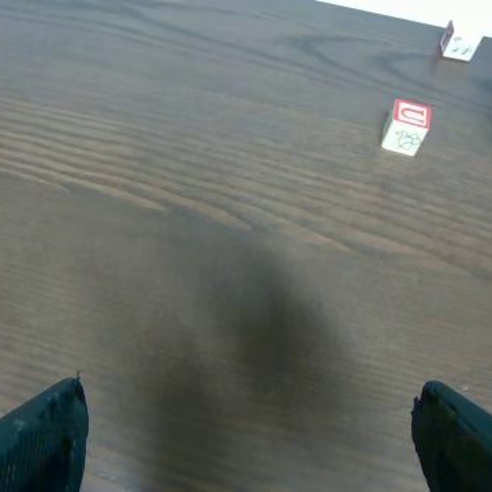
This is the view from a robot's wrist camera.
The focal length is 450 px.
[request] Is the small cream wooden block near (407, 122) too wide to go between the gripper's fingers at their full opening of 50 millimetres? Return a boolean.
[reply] false
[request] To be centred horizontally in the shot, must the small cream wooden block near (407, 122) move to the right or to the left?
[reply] left
